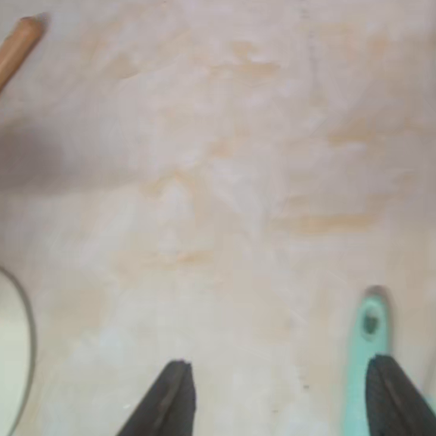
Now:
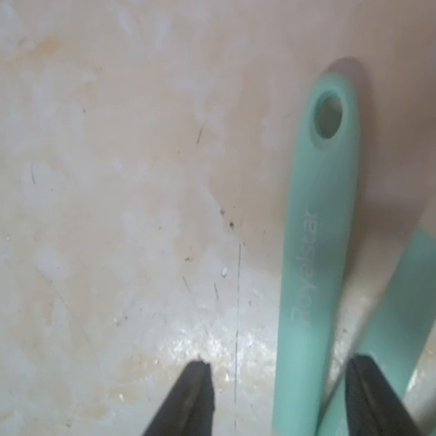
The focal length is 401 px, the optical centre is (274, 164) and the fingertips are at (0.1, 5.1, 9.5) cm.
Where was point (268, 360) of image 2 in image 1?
out of view
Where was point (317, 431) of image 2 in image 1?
out of view
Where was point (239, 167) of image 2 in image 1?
[313, 347]
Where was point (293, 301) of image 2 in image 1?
out of view
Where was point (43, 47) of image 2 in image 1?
[190, 258]
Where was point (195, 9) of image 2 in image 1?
[290, 246]
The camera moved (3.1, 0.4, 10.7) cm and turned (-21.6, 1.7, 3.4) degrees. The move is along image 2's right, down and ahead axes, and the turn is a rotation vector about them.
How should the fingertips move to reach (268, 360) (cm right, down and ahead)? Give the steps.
Match in image 1: out of view, so can't triangulate
Depth by eye ≈ 14.7 cm
Right of the camera ≈ -0.2 cm
Down from the camera ≈ 6.7 cm
Offset = (right, down, depth) - fingertips = (-0.2, 6.7, 14.7) - (0.1, 5.1, 9.5) = (-0.3, 1.6, 5.2) cm
Is that point where the fingertips would close? no
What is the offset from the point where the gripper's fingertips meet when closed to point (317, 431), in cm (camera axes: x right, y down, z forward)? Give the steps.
Match in image 1: out of view, so can't triangulate
Depth by eye ≈ 13.5 cm
Right of the camera ≈ 1.5 cm
Down from the camera ≈ 8.4 cm
Offset = (right, down, depth) - fingertips = (1.5, 8.4, 13.5) - (0.1, 5.1, 9.5) = (1.4, 3.3, 4.0) cm
Is that point where the fingertips would close? no
